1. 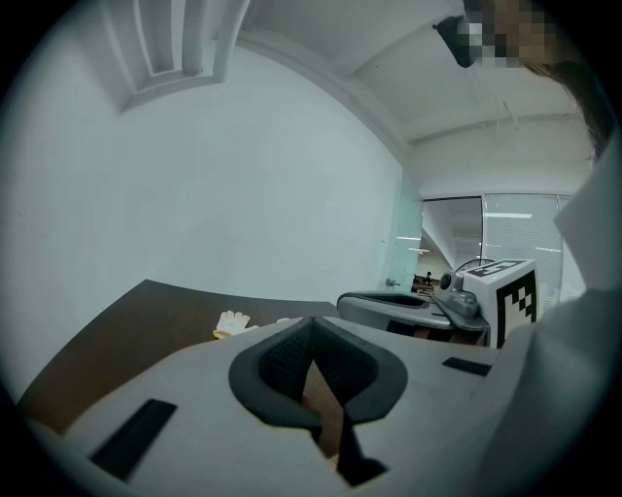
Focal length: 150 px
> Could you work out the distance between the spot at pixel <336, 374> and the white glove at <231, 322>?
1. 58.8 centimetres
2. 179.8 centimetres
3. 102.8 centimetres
1. 58.8 centimetres
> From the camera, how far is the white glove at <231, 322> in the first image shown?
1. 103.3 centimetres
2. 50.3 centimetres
2. 50.3 centimetres
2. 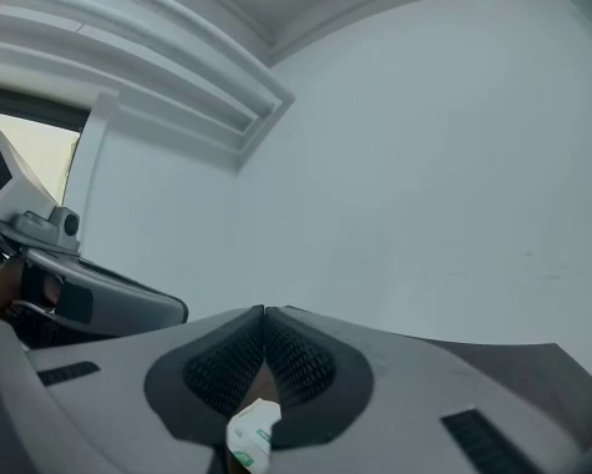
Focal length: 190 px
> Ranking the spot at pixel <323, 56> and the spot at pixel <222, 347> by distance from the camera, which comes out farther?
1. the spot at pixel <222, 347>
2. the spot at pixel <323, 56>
2. the spot at pixel <323, 56>
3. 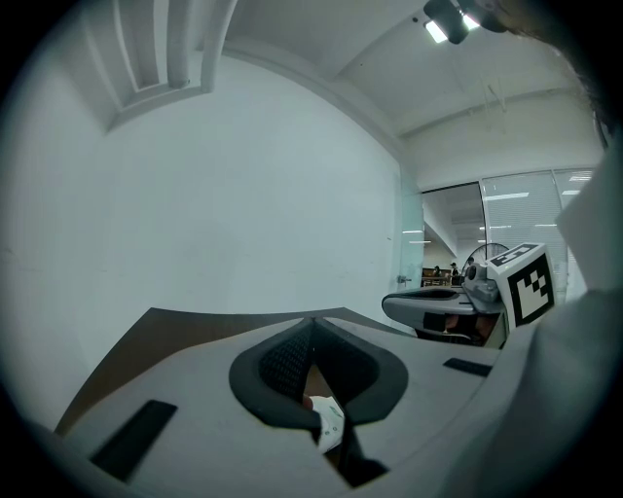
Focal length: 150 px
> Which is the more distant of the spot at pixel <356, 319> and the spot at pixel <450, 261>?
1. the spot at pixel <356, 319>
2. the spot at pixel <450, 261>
2. the spot at pixel <450, 261>
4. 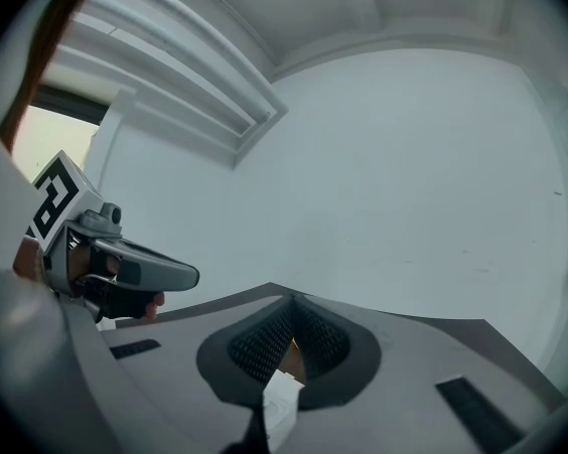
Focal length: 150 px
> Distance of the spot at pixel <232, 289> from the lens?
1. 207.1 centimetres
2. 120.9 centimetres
2. 120.9 centimetres
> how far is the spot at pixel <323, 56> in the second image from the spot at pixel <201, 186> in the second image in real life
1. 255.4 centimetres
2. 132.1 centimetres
2. 132.1 centimetres
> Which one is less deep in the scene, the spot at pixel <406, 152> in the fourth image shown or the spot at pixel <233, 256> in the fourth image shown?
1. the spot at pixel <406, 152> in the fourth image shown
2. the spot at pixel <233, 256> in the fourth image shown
1. the spot at pixel <406, 152> in the fourth image shown
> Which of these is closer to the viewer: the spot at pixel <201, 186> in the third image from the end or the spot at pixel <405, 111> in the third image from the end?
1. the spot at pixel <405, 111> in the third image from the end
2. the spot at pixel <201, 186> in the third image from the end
1. the spot at pixel <405, 111> in the third image from the end
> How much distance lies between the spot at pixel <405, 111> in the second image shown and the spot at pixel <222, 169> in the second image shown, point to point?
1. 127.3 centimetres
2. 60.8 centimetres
1. 127.3 centimetres
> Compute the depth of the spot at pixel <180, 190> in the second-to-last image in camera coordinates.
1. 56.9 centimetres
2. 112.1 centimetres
1. 56.9 centimetres
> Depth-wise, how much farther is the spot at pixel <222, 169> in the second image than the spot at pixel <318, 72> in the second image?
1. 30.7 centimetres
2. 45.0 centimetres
1. 30.7 centimetres
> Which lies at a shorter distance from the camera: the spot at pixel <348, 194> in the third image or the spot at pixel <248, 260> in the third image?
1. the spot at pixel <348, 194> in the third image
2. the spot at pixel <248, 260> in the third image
2. the spot at pixel <248, 260> in the third image
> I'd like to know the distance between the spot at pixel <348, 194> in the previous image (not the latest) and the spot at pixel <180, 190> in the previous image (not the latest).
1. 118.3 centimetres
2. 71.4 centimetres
1. 118.3 centimetres
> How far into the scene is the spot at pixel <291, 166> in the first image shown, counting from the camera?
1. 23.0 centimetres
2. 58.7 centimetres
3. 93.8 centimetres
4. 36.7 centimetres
3. 93.8 centimetres
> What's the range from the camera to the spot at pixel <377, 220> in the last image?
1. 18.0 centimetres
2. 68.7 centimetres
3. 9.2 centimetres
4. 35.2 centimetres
2. 68.7 centimetres
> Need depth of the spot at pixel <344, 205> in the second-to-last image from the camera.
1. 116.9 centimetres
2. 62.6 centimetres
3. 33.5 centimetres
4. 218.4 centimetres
1. 116.9 centimetres
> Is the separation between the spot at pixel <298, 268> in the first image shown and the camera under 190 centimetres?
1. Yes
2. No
1. Yes
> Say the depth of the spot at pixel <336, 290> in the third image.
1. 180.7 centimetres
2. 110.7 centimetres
2. 110.7 centimetres
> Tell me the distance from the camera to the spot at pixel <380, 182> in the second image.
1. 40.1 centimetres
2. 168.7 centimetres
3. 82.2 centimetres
3. 82.2 centimetres
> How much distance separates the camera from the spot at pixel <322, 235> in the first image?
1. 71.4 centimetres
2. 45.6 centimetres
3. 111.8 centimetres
3. 111.8 centimetres
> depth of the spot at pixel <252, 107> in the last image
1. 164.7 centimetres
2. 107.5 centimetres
2. 107.5 centimetres
